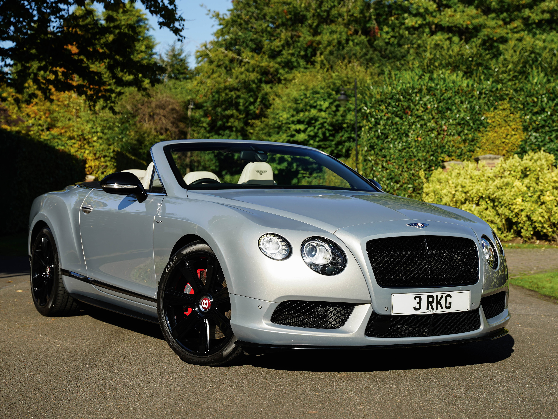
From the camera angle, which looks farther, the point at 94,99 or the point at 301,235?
the point at 94,99

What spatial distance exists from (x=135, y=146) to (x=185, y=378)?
113 ft

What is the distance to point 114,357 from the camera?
4464 millimetres

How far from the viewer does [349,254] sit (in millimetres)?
3666

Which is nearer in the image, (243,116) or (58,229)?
(58,229)

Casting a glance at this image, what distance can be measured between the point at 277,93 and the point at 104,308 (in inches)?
1357

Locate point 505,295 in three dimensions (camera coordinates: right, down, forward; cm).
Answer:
(151, 57, 433)

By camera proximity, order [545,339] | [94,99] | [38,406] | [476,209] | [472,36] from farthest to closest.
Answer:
[472,36]
[94,99]
[476,209]
[545,339]
[38,406]

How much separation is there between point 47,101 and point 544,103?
23237 mm

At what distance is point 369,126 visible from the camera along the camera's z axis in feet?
60.7

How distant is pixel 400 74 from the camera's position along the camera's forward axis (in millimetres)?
19515

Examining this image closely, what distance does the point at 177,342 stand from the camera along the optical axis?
14.0 feet

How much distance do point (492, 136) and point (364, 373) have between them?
15.2m

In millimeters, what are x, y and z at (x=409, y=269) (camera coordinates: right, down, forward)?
(755, 348, 3767)

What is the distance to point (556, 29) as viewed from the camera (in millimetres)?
35156

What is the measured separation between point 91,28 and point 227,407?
1398 cm

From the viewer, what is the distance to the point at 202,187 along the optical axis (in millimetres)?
4752

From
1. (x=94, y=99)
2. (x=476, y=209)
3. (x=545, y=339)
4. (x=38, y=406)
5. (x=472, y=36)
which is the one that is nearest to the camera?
(x=38, y=406)

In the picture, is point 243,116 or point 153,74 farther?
point 243,116

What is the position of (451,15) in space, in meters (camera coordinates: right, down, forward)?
(9.27, -10.44, 34.94)

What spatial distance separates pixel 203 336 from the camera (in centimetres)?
414

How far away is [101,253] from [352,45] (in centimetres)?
3611

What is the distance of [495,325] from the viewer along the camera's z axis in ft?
13.5
